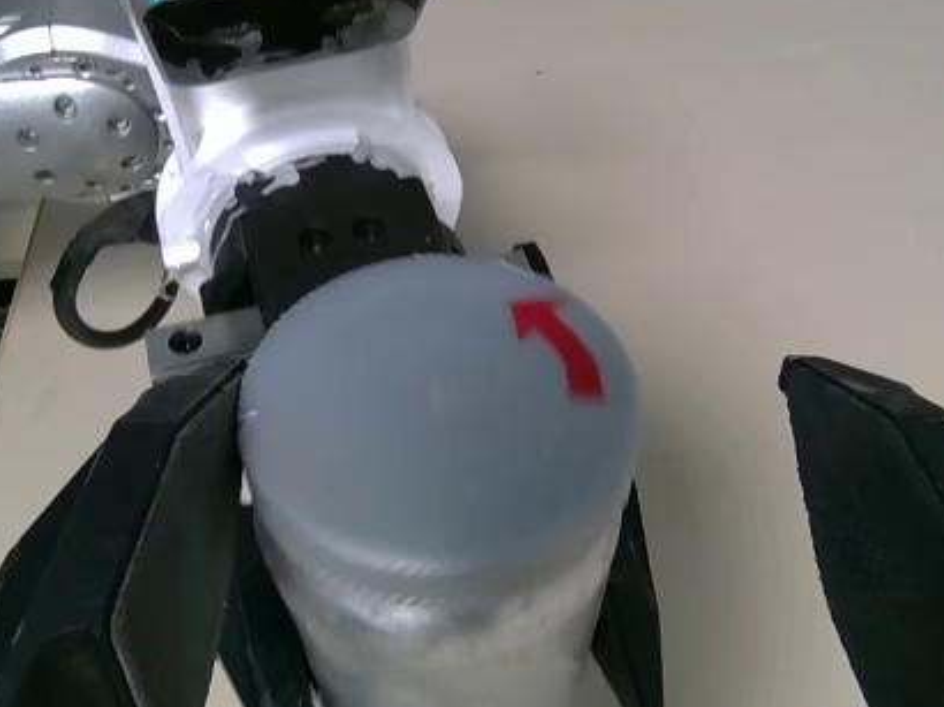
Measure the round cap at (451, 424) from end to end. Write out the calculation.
True size ~ 4.8 cm
Edge pixels: (240, 424), (636, 424)
Apparent size = 636 - 240 = 396 px
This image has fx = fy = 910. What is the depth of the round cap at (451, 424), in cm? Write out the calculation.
Distance = focal length * true size / apparent size = 910 * 4.8 / 396 = 11.0 cm
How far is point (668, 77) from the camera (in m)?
0.440
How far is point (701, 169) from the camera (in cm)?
39.3
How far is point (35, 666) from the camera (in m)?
0.076
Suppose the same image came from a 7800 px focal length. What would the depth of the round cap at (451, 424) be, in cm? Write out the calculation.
Distance = focal length * true size / apparent size = 7800 * 4.8 / 396 = 94.5 cm
